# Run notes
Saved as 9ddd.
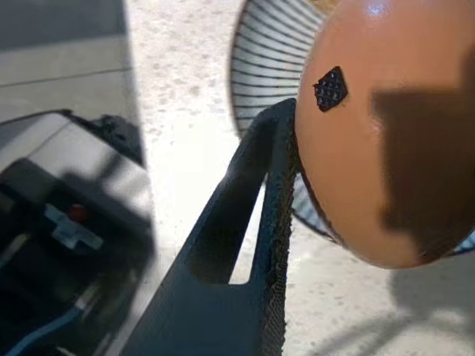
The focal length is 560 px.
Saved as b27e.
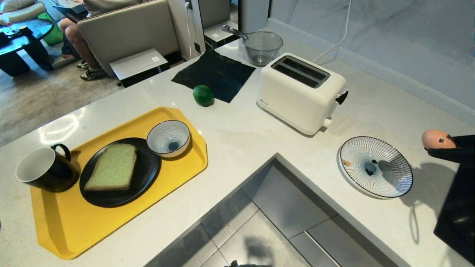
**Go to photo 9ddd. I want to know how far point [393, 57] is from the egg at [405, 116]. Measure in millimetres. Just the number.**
10

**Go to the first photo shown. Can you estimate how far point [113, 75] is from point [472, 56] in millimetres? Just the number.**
1140

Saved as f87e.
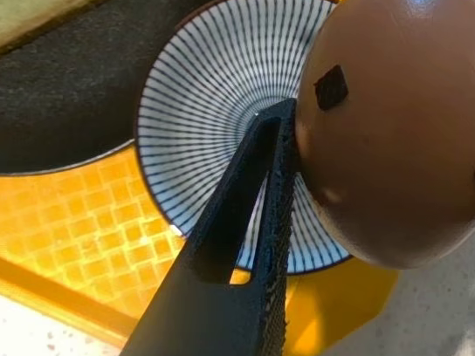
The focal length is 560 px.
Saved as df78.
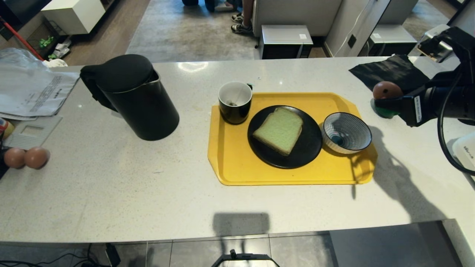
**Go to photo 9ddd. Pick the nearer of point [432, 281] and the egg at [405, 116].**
egg at [405, 116]

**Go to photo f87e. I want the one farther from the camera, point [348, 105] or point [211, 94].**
point [211, 94]

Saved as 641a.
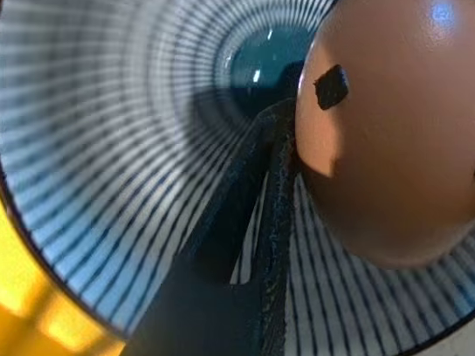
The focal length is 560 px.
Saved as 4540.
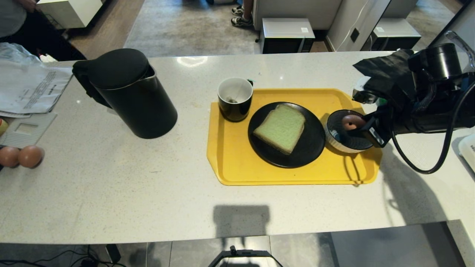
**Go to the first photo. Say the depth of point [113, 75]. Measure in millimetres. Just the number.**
1181

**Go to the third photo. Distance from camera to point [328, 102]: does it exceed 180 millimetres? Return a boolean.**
False

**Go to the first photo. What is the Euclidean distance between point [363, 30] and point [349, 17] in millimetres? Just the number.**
6

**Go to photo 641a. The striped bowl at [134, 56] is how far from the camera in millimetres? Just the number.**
125

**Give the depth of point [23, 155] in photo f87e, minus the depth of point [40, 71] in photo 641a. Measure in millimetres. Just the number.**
165

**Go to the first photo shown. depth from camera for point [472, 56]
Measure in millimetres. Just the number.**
93

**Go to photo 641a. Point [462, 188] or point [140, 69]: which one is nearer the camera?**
point [462, 188]

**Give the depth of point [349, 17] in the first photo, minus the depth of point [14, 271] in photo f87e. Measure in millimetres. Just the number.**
-186

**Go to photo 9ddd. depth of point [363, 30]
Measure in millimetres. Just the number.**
97

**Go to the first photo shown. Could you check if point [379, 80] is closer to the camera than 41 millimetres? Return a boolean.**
False

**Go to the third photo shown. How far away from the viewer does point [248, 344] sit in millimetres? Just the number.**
73

